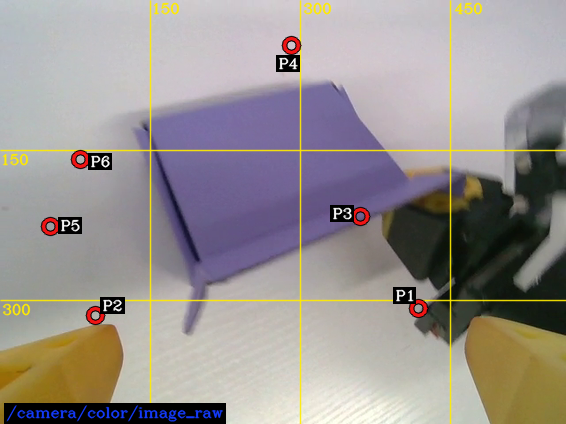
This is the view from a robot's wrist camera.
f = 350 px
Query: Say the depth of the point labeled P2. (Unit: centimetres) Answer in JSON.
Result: {"estimate_cm": 20.7}
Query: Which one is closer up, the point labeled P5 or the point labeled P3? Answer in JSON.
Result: {"estimate": "point labeled P3"}
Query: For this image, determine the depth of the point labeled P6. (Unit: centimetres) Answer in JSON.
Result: {"estimate_cm": 22.9}
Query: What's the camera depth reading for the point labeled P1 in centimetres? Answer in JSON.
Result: {"estimate_cm": 28.1}
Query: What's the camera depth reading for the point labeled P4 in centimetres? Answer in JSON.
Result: {"estimate_cm": 31.4}
